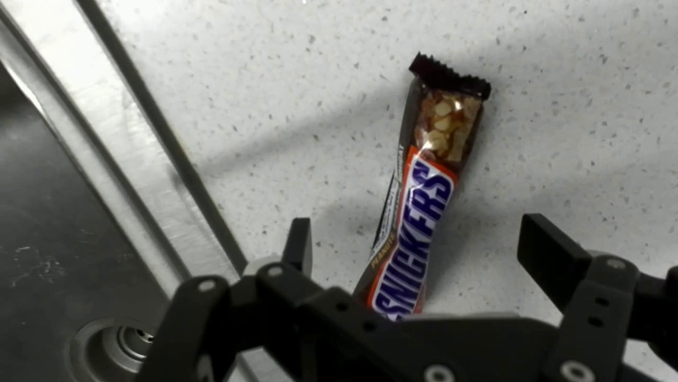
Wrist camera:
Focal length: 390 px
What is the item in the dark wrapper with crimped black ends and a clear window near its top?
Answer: It is a Snickers bar with peanuts showing through the wrapper.
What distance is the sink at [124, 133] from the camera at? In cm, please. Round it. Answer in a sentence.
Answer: The z-distance from the camera to the sink at [124, 133] is 17 centimeters.
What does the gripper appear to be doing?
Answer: Reaching to pick up a snack bar
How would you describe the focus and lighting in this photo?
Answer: Slightly soft focus, with soft shadows
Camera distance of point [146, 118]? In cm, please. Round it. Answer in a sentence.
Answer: The image puts point [146, 118] at a depth of 17 centimeters.
